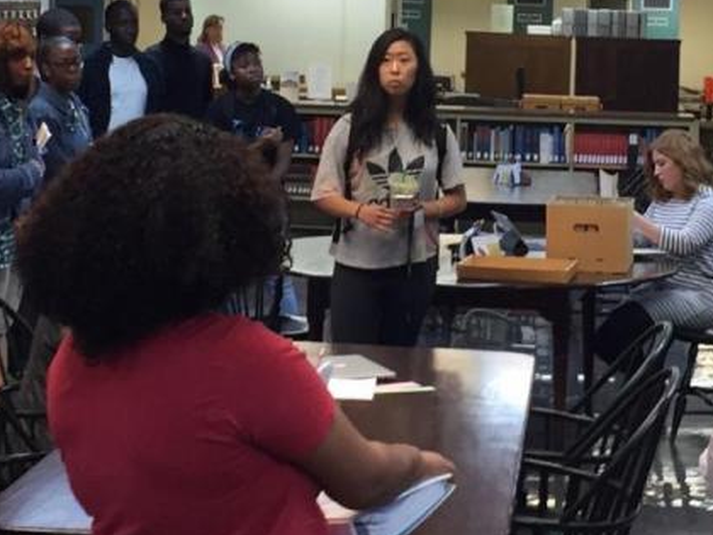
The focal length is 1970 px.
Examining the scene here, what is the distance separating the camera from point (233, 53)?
10.5 m

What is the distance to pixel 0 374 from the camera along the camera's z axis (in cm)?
466

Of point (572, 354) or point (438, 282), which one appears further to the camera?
point (572, 354)

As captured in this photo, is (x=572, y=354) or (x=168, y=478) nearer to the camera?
(x=168, y=478)

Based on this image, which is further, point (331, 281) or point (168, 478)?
point (331, 281)

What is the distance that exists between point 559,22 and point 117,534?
13.7 metres

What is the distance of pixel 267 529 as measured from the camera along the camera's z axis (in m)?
1.92

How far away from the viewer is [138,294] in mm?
1900

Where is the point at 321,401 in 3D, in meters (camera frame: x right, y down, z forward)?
(-0.03, 0.13, 1.92)

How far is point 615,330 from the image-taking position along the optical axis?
6.74 meters

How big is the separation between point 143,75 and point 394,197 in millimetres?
3587

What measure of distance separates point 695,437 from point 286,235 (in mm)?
5113

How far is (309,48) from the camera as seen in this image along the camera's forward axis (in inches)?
659

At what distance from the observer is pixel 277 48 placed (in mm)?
16778

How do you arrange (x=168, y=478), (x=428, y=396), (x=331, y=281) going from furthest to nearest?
(x=331, y=281)
(x=428, y=396)
(x=168, y=478)

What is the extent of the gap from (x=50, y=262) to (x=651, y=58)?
10606 millimetres

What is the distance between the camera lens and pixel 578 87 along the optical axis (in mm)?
12492

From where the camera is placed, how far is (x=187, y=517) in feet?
6.23

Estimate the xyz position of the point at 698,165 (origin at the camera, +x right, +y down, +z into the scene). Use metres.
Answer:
(1.20, -0.36, 6.88)

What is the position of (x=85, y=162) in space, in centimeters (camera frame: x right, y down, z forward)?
(-27, -11, 197)

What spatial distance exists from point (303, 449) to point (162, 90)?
291 inches

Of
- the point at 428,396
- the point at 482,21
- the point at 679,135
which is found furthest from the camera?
the point at 482,21

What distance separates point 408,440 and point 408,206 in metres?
2.07
